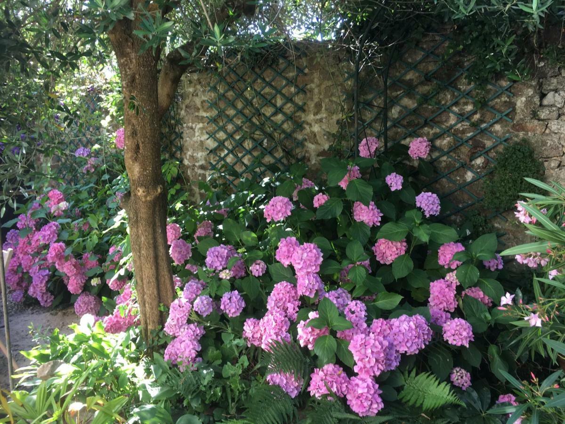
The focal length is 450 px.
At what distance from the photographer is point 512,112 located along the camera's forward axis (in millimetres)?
2906

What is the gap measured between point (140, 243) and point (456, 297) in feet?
5.77

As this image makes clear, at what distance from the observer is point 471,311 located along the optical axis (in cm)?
228

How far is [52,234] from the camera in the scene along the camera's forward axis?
3607 millimetres

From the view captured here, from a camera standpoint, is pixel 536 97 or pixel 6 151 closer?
pixel 6 151

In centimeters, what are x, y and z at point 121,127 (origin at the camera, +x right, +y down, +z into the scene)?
(-168, -88, 467)

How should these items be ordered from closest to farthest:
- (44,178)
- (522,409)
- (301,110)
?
(522,409) < (44,178) < (301,110)

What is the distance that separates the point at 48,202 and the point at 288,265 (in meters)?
2.74

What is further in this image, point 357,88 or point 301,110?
point 301,110

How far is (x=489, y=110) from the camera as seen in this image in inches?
117

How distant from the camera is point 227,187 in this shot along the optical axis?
4172mm

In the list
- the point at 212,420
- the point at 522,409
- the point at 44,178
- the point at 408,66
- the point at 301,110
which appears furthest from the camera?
the point at 301,110

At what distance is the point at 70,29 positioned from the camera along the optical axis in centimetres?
230

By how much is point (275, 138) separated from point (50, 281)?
2279 millimetres

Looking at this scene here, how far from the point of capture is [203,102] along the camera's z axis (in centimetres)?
447

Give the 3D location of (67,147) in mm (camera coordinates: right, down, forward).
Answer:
(-1853, -557, 3854)

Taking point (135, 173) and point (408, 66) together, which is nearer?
point (135, 173)

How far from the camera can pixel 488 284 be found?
2311 millimetres

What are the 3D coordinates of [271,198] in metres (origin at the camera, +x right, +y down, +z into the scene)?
(-0.08, -0.11, 3.39)

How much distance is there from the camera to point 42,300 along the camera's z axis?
377 centimetres

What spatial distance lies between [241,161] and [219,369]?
239 cm

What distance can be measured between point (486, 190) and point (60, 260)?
3198 millimetres

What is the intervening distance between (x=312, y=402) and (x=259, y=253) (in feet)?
2.73
